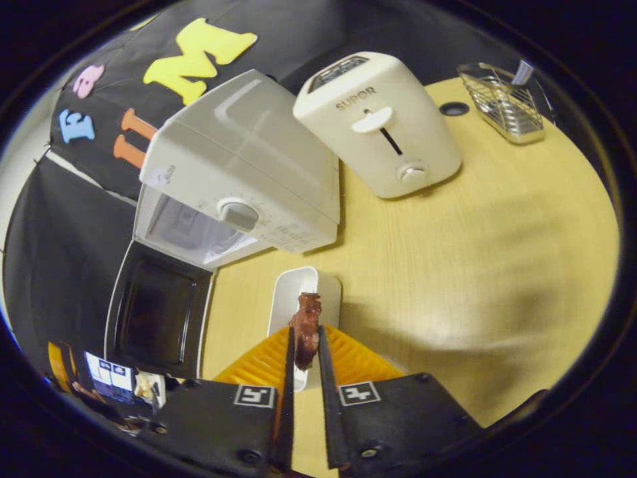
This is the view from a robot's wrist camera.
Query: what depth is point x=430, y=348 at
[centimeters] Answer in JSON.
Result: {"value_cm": 14.8}
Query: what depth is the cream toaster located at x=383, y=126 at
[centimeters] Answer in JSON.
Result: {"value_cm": 14.3}
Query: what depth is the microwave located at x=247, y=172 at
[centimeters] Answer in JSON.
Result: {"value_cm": 17.9}
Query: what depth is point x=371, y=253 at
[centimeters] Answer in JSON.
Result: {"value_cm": 24.1}
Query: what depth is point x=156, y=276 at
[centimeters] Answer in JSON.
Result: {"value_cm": 40.0}
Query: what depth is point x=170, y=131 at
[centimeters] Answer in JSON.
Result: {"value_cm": 12.4}
